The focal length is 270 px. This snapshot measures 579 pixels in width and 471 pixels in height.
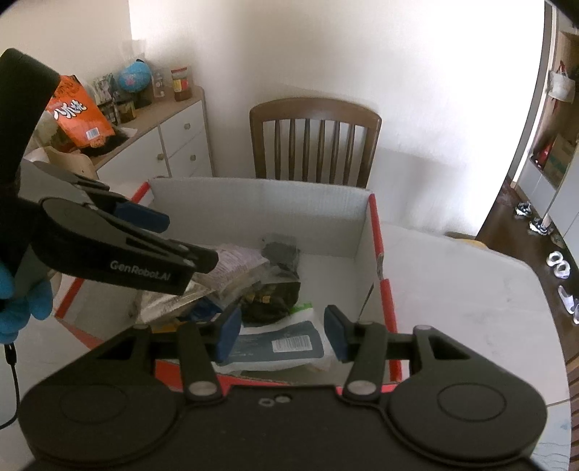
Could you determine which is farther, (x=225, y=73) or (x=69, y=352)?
(x=225, y=73)

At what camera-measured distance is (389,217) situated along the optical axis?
1.15m

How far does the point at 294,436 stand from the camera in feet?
0.14

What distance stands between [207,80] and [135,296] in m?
0.94

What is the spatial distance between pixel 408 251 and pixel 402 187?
775 mm

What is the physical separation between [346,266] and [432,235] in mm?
173

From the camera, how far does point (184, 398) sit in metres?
0.05

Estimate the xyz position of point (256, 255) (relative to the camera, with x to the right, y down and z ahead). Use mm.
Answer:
(-31, 9, 307)

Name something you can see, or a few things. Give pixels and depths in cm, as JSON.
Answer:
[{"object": "grey-blue pouch", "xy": [279, 344], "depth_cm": 21.9}, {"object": "black snack bag", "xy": [271, 295], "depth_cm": 26.3}]

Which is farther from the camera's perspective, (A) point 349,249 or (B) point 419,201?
(B) point 419,201

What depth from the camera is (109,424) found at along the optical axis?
38mm

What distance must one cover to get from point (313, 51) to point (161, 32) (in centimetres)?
63.3

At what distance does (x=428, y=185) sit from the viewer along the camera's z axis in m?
0.99

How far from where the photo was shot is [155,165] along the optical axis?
2.537 feet

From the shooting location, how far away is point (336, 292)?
0.32m

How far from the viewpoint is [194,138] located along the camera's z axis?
954 mm

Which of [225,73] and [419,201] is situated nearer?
[225,73]

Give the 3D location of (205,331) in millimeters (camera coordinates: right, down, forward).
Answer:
(-29, 31, 92)
